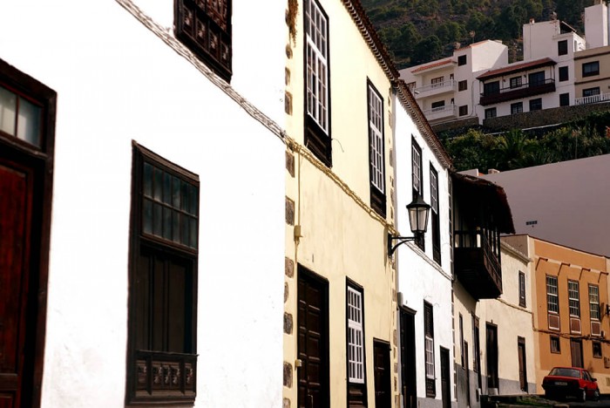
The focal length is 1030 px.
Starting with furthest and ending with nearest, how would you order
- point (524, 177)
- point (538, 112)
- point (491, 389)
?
point (538, 112) → point (524, 177) → point (491, 389)

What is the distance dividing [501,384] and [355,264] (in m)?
19.2

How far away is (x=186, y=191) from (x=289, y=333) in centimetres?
278

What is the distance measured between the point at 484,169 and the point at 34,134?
55157 mm

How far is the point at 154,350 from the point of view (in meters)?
7.04

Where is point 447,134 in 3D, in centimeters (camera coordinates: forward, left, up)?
(7850, -1082, 526)

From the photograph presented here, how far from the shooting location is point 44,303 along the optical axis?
5.63 metres

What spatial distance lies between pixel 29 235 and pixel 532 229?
39.7 meters

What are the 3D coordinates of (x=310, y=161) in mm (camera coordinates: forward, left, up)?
(10906, -60, 446)

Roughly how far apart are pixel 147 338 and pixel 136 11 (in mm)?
2191

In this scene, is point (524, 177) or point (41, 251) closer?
point (41, 251)

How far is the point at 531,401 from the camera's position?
27.8 meters

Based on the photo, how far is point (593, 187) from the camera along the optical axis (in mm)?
43188

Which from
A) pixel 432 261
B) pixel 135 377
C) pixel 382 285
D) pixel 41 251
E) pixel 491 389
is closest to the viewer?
pixel 41 251

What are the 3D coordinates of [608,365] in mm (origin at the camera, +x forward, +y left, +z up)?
(40875, -12005, -6390)

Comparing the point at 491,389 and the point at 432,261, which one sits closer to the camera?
the point at 432,261

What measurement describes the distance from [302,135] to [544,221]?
34.7 meters

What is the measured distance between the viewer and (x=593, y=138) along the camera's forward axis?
62.8 meters

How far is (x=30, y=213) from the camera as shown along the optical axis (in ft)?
18.7

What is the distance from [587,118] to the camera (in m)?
68.8

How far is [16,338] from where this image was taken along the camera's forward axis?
5531mm

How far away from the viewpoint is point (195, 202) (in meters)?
7.77

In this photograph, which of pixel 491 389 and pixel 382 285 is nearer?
pixel 382 285
